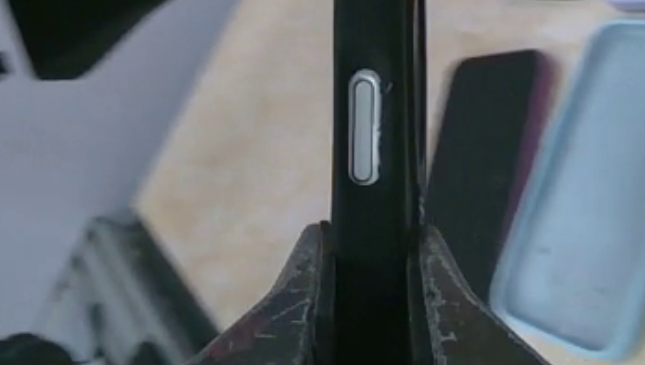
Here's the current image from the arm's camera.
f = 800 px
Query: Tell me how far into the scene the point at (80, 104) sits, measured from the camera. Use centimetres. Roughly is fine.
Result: It's 76 cm away.
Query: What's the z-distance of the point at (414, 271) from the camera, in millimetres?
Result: 118 mm or so.
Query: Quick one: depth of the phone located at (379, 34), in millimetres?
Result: Looks like 130 mm.
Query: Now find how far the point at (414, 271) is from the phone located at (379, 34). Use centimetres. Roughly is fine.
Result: About 4 cm.
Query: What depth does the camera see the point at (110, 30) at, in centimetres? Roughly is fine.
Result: It's about 26 cm away.
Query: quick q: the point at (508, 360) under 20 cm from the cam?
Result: Yes
